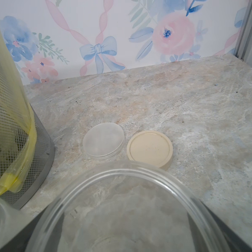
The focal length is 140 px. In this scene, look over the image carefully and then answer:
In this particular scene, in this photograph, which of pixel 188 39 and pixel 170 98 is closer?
pixel 170 98

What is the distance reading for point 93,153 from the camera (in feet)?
0.915

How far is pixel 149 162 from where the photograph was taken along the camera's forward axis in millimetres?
229

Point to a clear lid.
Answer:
(103, 140)

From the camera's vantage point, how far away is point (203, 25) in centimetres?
46.7

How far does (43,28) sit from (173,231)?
2.158ft

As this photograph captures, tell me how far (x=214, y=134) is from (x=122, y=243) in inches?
9.03

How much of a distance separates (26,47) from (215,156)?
2.277ft

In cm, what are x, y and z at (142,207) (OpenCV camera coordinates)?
(2.3, 10.5, 19.5)

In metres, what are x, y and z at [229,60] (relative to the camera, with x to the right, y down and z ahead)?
(0.348, -0.205, 0.462)

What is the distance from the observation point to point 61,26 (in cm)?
50.2

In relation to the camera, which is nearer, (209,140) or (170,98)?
(209,140)

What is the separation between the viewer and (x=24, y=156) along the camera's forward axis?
208 millimetres

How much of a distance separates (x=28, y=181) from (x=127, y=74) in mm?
415

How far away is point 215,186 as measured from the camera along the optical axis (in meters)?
0.200

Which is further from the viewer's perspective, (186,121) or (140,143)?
(186,121)

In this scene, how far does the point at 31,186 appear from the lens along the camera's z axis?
0.234 metres

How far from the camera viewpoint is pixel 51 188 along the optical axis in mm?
244

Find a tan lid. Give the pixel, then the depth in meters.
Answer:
(150, 148), 0.246 meters
